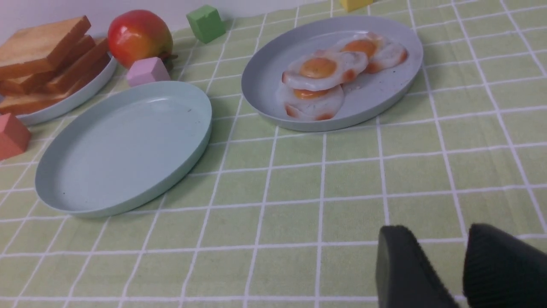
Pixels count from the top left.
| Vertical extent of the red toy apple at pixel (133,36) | 7.6 cm |
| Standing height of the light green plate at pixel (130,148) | 2.0 cm |
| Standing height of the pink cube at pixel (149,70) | 3.7 cm |
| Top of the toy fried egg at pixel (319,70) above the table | 2.6 cm |
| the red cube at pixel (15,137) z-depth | 45.8 cm |
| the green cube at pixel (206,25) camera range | 53.7 cm |
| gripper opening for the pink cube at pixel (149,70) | 4.6 cm |
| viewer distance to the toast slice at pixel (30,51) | 49.3 cm |
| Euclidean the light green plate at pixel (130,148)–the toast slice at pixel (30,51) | 21.7 cm |
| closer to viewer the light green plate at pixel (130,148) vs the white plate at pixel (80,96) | the light green plate |
